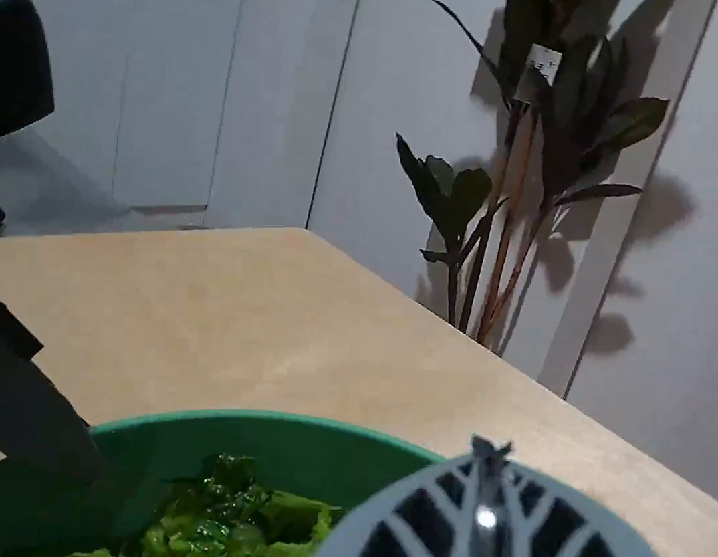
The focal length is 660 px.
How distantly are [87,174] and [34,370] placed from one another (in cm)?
245.8

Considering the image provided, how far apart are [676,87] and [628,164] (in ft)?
0.709

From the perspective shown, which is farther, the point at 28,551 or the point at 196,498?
the point at 196,498

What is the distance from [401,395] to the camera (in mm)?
472

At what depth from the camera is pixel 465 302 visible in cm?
163.4

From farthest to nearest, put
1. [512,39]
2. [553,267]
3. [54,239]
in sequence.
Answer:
[553,267] → [512,39] → [54,239]

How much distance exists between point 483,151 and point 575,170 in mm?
379

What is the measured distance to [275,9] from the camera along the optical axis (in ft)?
7.862

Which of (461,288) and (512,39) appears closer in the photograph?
(512,39)

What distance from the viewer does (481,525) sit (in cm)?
9.1

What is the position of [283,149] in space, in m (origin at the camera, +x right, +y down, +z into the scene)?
(-0.286, -0.471, 2.450)

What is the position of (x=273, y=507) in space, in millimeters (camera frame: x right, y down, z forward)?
(-35, 89, 258)

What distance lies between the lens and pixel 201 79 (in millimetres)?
2563

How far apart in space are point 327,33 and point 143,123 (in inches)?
29.84

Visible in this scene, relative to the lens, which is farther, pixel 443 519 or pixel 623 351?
pixel 623 351

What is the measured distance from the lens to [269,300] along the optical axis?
56.9 cm

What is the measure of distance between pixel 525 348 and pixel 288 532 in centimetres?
147.5

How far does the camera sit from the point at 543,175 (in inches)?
57.39

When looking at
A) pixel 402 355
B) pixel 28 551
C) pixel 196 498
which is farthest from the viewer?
pixel 402 355

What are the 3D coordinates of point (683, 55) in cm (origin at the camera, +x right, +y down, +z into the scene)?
(74.2, -52.8, 139.6)

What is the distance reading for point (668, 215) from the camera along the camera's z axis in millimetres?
1517

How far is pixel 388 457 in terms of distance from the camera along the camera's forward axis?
265 mm

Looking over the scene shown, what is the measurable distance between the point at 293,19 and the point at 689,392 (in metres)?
1.803
